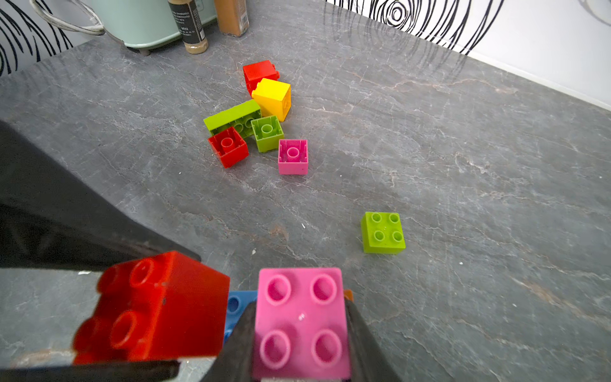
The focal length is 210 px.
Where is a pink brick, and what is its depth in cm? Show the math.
Position in the image: (300, 325)
Edge pixels: (255, 323), (346, 323)
Span in pixels = 346 − 255 = 91 px
True span ≈ 3.1 cm
Distance = focal length × true span ÷ span in pixels = 210 × 3.1 ÷ 91 = 7.2 cm
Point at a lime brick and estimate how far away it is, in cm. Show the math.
Position in the image: (266, 126)
Edge pixels: (265, 117), (272, 149)
Span in pixels = √((272 − 265)² + (149 − 117)²) = 33 px
True span ≈ 3.9 cm
Distance = focal length × true span ÷ span in pixels = 210 × 3.9 ÷ 33 = 24.8 cm
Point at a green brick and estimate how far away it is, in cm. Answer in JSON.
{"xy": [380, 224], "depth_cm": 19.6}
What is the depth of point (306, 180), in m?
0.24
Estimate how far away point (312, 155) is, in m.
0.26
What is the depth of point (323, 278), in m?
0.08
